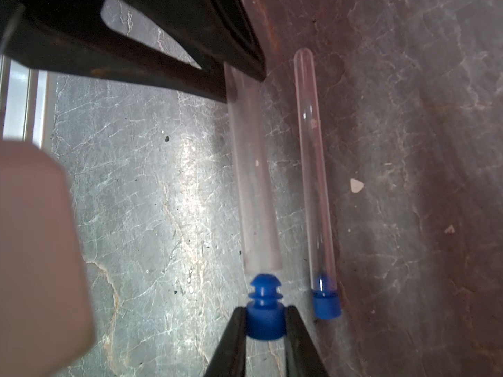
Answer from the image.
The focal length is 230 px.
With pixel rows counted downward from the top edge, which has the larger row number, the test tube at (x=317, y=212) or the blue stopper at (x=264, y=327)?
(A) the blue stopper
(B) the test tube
A
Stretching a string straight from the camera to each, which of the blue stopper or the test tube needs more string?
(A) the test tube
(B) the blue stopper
A
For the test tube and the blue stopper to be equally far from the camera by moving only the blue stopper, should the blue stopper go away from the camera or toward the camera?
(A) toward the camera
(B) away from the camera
B
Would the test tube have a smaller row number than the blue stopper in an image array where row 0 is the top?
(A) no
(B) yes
B
